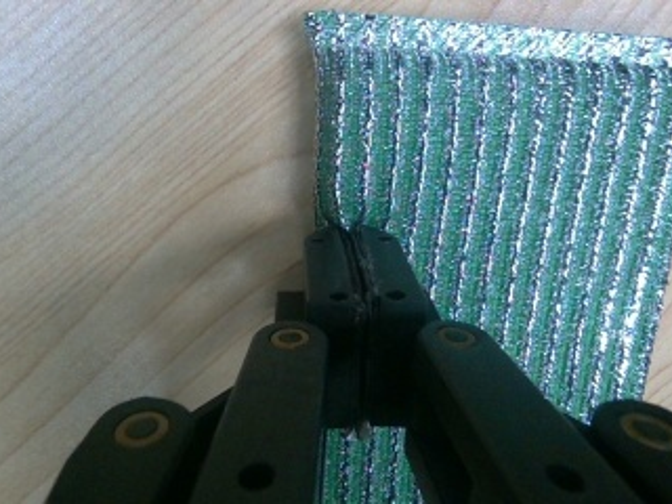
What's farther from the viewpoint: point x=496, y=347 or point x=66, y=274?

point x=66, y=274

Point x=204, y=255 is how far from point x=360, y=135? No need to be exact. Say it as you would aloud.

five centimetres

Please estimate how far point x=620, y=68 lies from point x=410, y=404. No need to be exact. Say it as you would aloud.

eight centimetres

